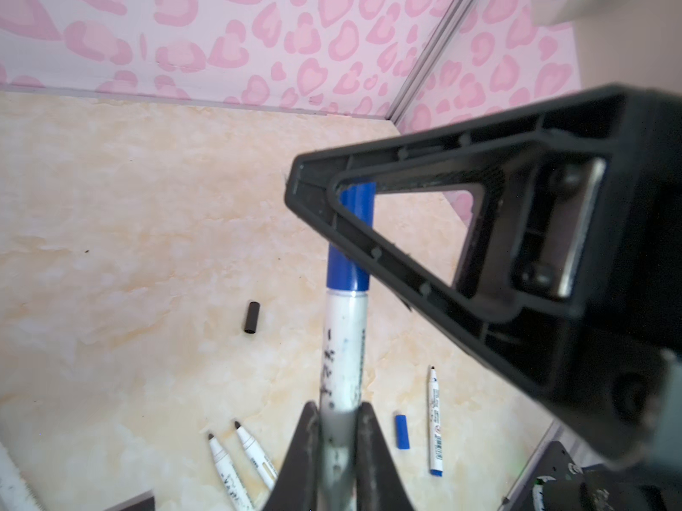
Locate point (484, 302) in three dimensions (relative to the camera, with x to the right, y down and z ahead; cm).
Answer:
(3.8, 1.2, 7.7)

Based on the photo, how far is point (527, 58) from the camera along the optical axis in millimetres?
579

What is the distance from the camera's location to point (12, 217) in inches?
11.58

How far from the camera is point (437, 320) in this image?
7.1 centimetres

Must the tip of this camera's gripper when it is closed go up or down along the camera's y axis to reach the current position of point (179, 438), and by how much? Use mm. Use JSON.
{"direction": "down", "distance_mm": 110}

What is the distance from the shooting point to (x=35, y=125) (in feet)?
1.161

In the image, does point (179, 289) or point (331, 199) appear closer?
point (331, 199)

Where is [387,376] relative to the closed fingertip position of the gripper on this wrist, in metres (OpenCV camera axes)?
(0.065, 0.105, 0.300)

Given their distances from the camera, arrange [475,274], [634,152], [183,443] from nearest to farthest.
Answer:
[634,152], [475,274], [183,443]

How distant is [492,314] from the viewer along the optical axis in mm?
68

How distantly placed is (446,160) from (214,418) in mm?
315

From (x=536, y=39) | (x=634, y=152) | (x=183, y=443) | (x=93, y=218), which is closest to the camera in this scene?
(x=634, y=152)

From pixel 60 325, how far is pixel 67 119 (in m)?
0.278

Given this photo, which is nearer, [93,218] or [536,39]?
[93,218]

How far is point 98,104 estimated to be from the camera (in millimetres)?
410

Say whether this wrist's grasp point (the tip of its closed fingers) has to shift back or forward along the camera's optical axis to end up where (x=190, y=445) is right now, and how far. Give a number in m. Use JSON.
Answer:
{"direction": "forward", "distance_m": 0.173}

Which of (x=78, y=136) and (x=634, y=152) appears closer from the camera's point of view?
(x=634, y=152)

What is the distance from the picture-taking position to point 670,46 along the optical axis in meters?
0.078

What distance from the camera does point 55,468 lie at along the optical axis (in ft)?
0.728

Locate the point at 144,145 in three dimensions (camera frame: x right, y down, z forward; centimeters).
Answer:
(-28.4, -14.9, 40.9)

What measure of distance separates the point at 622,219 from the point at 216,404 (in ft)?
1.091

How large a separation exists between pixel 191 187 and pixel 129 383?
24.9cm

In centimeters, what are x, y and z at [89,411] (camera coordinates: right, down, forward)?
(-22.1, 12.8, 24.7)

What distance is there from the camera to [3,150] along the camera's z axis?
32.3 cm

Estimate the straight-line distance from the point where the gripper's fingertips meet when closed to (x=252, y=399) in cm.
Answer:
25.3

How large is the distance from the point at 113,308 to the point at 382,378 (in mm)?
324

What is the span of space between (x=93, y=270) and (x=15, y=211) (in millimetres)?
101
